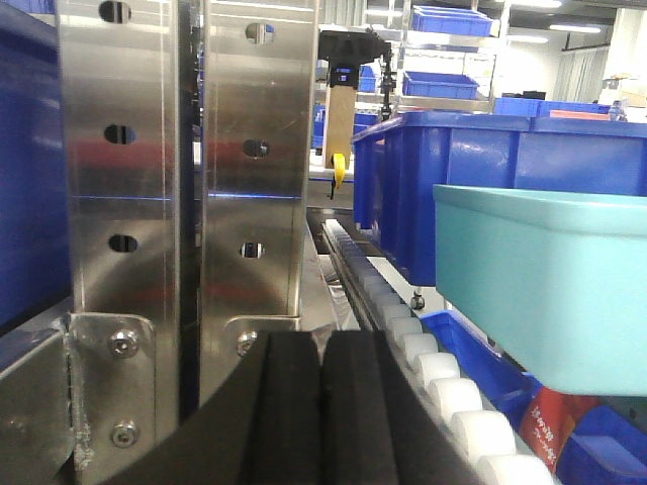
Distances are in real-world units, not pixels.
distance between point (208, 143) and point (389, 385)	15.5 centimetres
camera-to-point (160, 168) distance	21.8 centimetres
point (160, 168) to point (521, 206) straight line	20.9 centimetres
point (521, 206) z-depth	29.9 centimetres
